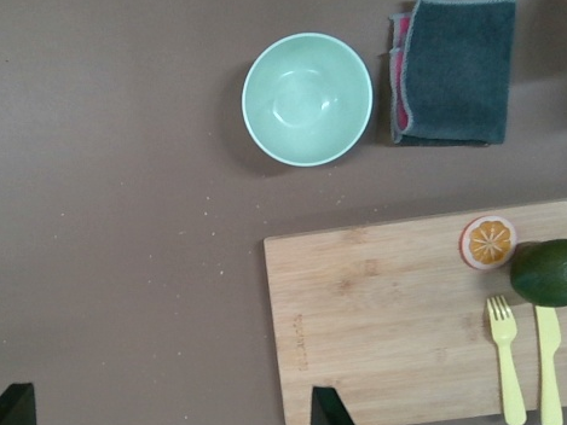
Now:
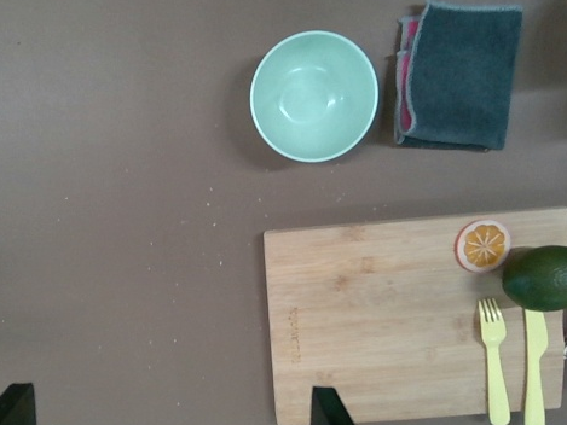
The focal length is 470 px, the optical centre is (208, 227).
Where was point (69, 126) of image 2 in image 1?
[61, 141]
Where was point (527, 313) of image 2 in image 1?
[538, 309]
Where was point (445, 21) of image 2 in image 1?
[437, 16]
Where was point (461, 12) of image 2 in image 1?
[453, 6]
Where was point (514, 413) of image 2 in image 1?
[530, 412]
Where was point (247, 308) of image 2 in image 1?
[250, 317]
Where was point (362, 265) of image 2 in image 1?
[365, 267]
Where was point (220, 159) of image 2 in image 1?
[216, 168]
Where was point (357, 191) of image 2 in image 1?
[356, 193]
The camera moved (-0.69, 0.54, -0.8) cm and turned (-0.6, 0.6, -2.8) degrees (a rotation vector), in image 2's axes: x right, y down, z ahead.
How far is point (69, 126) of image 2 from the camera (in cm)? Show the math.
Same point in image 1: (61, 141)
Lens distortion: small
With the camera's turn undone = (61, 141) rotated by (0.6, -0.6, 2.8) degrees = (60, 128)
Disparity in x = 60 − 69 = -9 px, too small to triangulate
Estimated depth ≈ 50.5 cm
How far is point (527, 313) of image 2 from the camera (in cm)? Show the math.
Same point in image 1: (538, 309)
Lens distortion: small
With the camera's turn undone = (538, 309) rotated by (0.6, -0.6, 2.8) degrees = (526, 319)
Disparity in y = 319 − 313 = 6 px, too small to triangulate
Estimated depth ≈ 51.1 cm
